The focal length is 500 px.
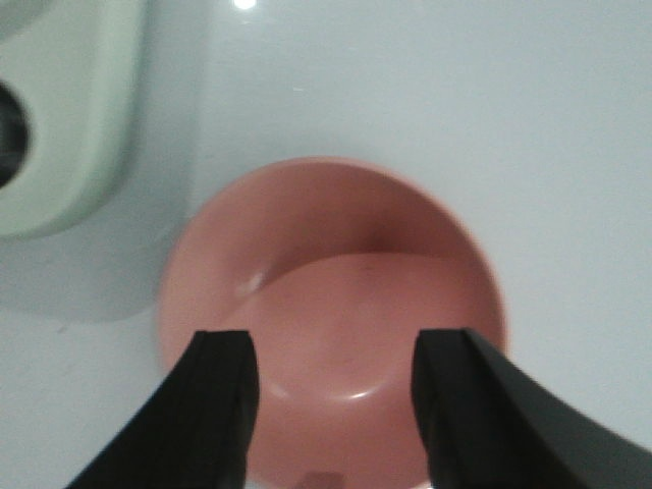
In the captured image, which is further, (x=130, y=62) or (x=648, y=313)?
(x=648, y=313)

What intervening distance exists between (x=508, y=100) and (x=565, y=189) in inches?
2.08

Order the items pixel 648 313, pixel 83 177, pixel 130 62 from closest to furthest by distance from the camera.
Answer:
pixel 83 177
pixel 130 62
pixel 648 313

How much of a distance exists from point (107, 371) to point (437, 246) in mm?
173

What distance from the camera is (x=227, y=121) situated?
258 millimetres

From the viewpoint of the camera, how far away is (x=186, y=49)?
26.3cm

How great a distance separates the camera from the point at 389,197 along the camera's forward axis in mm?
201

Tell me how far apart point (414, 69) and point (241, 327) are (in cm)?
15.4

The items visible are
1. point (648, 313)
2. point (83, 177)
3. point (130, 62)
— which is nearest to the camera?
point (83, 177)

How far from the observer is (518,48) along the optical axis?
256 millimetres

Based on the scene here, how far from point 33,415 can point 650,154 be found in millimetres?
332

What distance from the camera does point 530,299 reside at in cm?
24.6

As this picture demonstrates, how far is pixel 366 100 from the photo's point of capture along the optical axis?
25.6cm

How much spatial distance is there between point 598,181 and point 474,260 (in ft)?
0.330

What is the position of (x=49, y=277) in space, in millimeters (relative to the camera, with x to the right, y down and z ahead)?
(-139, 23, 257)

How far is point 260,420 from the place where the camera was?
0.215 m

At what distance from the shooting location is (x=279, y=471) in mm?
194

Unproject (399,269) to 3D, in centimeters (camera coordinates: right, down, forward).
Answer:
(3.5, 1.7, 23.1)

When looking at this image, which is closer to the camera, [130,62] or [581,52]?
[130,62]

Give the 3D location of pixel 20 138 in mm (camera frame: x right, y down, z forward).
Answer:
(-119, -37, 200)

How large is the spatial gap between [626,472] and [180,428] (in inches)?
2.54

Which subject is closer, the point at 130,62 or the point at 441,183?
the point at 130,62

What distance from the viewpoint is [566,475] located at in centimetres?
6.6
